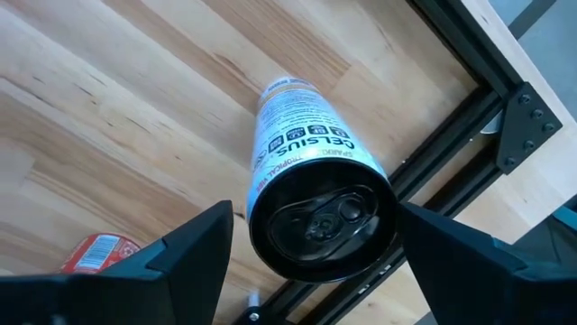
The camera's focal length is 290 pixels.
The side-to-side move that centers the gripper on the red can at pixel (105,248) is 17.3 cm to the left.
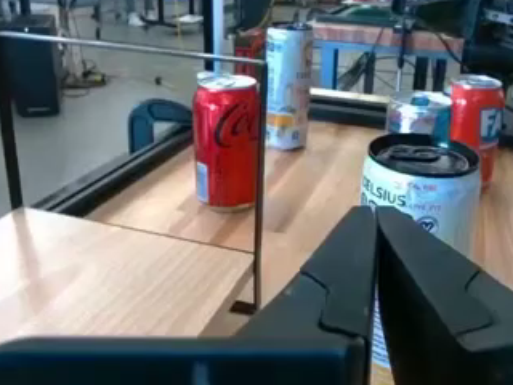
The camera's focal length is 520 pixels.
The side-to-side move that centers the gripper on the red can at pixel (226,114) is 10.3 cm to the left.
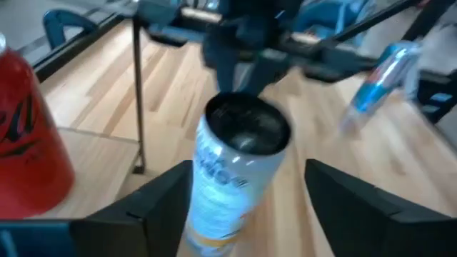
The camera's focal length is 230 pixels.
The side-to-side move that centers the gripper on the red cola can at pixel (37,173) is 13.9 cm to the left.
